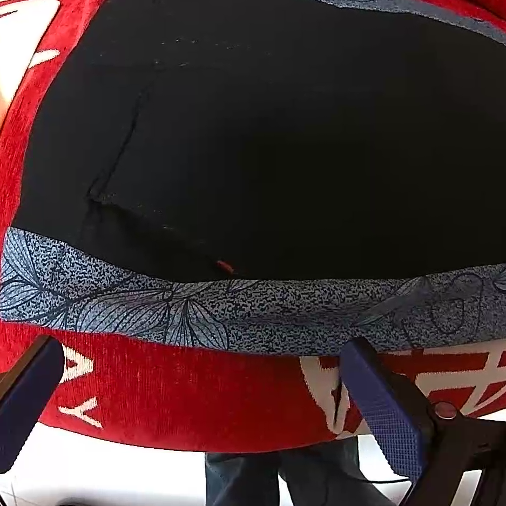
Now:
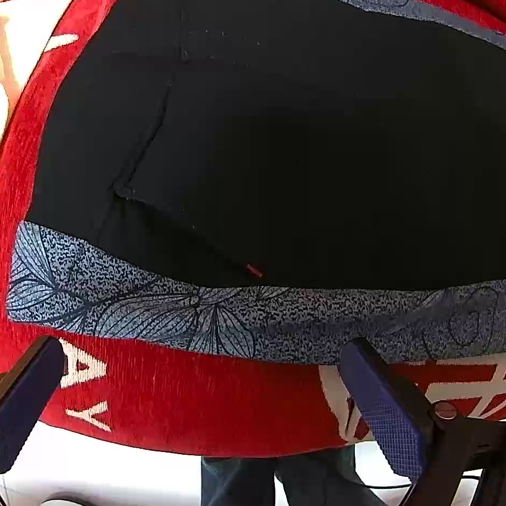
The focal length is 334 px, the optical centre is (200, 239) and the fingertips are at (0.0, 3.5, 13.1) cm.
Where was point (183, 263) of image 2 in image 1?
[165, 263]
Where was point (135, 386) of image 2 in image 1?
[121, 382]
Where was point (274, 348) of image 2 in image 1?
[248, 339]
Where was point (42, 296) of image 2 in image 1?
[28, 295]
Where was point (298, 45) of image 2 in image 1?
[270, 46]
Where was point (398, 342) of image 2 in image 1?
[377, 331]
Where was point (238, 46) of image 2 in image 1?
[210, 52]
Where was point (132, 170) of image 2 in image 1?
[108, 176]
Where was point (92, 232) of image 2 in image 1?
[72, 235]
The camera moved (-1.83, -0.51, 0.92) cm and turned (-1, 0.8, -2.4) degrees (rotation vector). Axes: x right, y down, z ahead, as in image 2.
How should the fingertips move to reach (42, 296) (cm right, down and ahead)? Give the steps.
Match in image 1: (28, 295)
Lens distortion: too large to triangulate
Depth ~ 16.5 cm
Right of the camera ~ -8.6 cm
Down from the camera ~ 3.1 cm
From the fingertips = (right, down, depth) - fingertips = (-8.6, 3.1, 16.5) - (0.0, 3.5, 13.1) = (-8.6, -0.4, 3.4) cm
If I closed now, would that point be between the fingertips? no
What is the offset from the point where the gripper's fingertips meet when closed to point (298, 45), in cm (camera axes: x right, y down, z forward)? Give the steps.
Match in image 1: (270, 46)
Lens distortion: too large to triangulate
Depth ~ 22.0 cm
Right of the camera ~ 7.7 cm
Down from the camera ~ -15.2 cm
From the fingertips = (right, down, depth) - fingertips = (7.7, -15.2, 22.0) - (0.0, 3.5, 13.1) = (7.7, -18.7, 8.9) cm
If I closed now, would that point be between the fingertips? no
